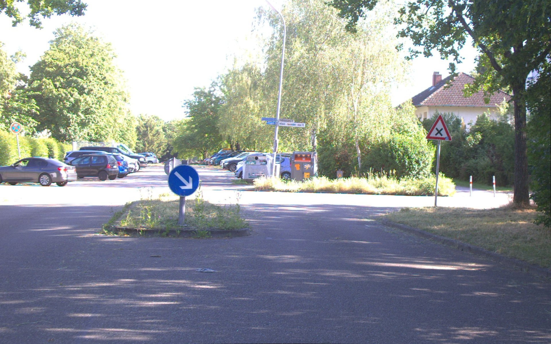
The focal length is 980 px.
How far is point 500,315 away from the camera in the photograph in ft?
32.9

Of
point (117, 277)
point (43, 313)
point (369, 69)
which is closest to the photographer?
point (43, 313)

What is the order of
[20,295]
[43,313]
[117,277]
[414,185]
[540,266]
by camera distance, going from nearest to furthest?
[43,313], [20,295], [117,277], [540,266], [414,185]

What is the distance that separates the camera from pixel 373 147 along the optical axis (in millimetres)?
53062

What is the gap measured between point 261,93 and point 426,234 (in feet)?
183

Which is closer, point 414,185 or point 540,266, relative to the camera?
point 540,266

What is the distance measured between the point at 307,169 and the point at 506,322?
136 ft

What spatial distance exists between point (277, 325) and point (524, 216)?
1634 cm

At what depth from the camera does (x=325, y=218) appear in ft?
82.4

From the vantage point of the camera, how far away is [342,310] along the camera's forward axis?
389 inches

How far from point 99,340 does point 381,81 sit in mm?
45068

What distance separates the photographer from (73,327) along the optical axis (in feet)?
28.6

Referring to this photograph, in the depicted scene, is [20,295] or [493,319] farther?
[20,295]

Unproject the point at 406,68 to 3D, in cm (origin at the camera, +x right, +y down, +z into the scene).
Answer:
(700, -521, 5178)

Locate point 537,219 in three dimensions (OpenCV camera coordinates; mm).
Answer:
(6002, 1155, 22347)

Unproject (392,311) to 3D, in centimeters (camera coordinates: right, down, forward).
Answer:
(120, 144, 996)

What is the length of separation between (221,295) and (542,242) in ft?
26.7

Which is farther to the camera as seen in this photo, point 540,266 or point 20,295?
point 540,266

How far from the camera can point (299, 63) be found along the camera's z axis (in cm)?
5529

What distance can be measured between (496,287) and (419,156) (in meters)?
38.4

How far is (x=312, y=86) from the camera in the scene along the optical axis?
60092 mm

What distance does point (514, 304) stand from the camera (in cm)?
1094

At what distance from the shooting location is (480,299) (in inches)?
438
